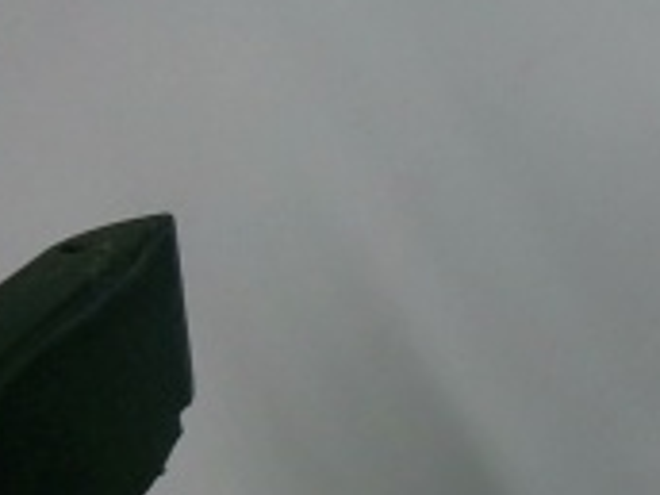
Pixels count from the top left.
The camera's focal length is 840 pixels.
Input: Tell me the distance between the camera and the white sheet seen at (562,24). I need it in cm. Just the number.
Output: 21.0
Input: Which is the far one, the point at (97,109) or the point at (239,470)?
Output: point at (97,109)
Input: Camera distance of the point at (351,285), in cm? Just the number.
Output: 18.8
